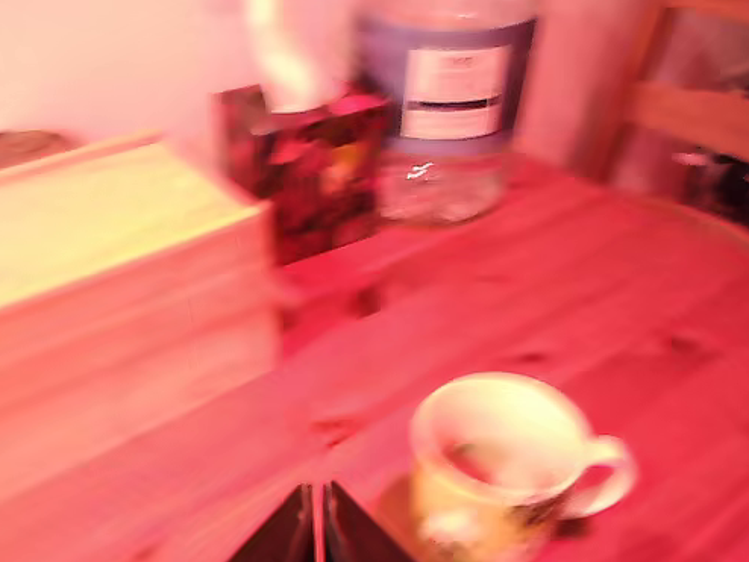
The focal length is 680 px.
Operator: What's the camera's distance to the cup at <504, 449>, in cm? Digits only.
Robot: 39.3
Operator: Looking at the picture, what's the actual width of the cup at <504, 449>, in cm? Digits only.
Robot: 10.5
